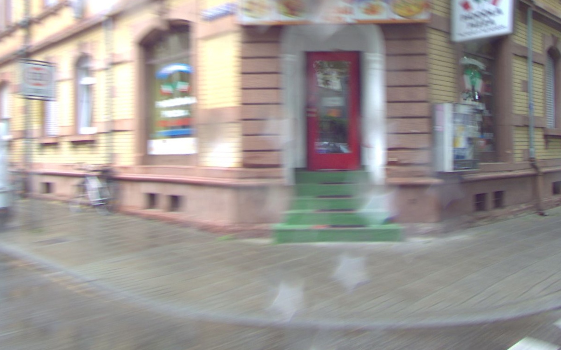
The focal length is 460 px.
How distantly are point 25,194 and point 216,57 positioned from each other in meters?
8.93

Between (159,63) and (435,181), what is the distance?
232 inches

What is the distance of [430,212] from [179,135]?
182 inches

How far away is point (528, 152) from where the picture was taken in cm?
971

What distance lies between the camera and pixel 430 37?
705cm

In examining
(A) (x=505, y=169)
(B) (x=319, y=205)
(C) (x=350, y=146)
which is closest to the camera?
(B) (x=319, y=205)

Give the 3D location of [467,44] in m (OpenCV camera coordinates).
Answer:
(3.37, -2.27, 8.32)

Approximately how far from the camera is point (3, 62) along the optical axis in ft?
47.1

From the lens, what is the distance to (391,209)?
708cm

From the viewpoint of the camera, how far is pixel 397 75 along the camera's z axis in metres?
7.00

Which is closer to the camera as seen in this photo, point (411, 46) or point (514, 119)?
point (411, 46)

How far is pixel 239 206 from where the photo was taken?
7.08 m

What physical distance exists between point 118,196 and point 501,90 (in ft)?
26.4

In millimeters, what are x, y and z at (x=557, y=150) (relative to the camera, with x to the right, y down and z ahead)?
(6494, -563, 11079)

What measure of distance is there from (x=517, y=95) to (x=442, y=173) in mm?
3298

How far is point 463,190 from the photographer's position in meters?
7.78

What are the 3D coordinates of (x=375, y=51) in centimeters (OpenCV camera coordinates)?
(147, -186, 715)

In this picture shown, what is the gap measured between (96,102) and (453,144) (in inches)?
305

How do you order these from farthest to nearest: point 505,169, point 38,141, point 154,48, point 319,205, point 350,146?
point 38,141
point 154,48
point 505,169
point 350,146
point 319,205

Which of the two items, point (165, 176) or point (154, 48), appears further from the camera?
point (154, 48)

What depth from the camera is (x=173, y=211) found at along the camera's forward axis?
8290mm

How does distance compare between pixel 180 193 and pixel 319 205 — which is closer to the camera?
pixel 319 205

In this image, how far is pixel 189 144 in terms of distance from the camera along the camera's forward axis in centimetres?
841
